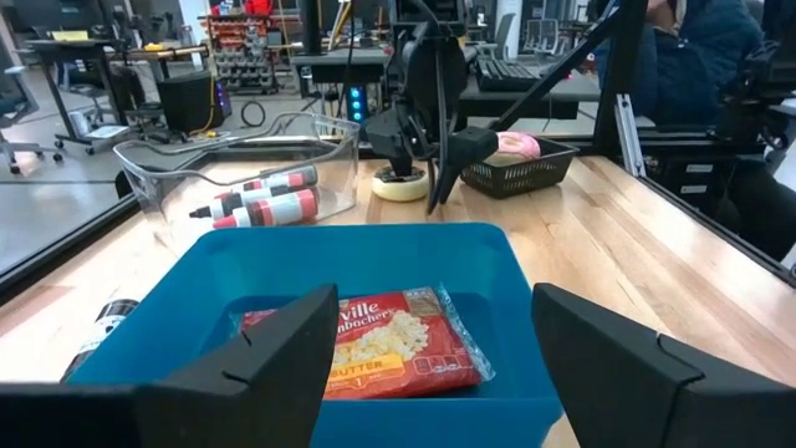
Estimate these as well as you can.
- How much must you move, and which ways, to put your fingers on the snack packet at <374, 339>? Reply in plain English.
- It's 0.030 metres left, 0.119 metres down and 0.149 metres forward.
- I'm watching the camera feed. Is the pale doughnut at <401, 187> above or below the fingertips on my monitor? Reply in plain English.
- The pale doughnut at <401, 187> appears above the fingertips in the picture.
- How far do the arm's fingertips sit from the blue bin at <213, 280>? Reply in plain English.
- Around 0.293 metres, I'd say.
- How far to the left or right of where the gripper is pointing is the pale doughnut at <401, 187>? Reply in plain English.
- Roughly 0.012 metres left for the pale doughnut at <401, 187>.
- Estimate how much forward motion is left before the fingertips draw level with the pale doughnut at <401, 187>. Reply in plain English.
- Around 0.436 metres forward.
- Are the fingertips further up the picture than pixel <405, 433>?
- Yes.
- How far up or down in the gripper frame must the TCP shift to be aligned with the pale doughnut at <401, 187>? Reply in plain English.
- The up/down offset of the pale doughnut at <401, 187> from the tool axis, in the gripper's own frame, is 0.080 metres down.
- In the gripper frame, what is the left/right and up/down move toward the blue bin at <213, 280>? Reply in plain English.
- The in-plane displacement from the gripper axis to the blue bin at <213, 280> amounts to 0.173 metres left and 0.105 metres down.
